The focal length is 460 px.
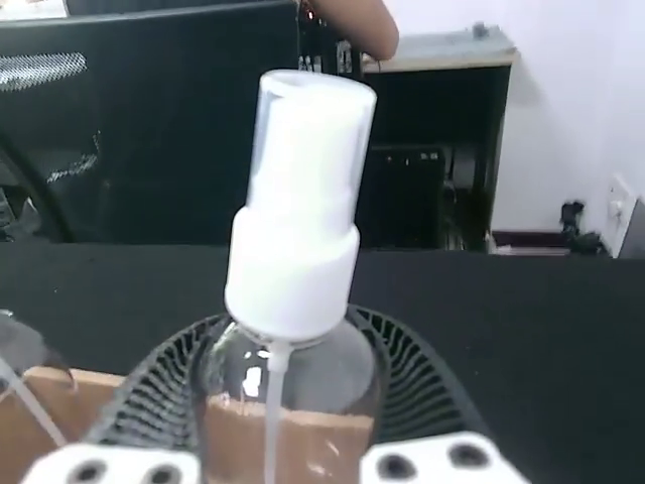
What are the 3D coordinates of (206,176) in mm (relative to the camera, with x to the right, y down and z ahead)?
(-144, -80, 600)

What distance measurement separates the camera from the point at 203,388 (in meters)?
0.10

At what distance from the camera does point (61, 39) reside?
483mm

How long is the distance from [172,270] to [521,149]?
52.99 inches

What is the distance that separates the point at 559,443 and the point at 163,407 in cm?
18.3

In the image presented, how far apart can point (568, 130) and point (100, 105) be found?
1.31 metres

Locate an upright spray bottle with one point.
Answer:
[294, 252]

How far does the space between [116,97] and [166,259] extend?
27.8 centimetres

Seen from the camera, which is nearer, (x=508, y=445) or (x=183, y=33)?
(x=508, y=445)

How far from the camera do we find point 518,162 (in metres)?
1.44

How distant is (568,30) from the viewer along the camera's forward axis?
1236mm

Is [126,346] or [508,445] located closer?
[508,445]

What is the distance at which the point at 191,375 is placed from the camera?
0.322 feet

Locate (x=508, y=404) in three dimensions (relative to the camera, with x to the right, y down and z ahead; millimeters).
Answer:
(91, 79, 218)

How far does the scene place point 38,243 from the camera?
394 millimetres

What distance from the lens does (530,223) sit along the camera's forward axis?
1536 mm

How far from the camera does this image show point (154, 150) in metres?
0.57
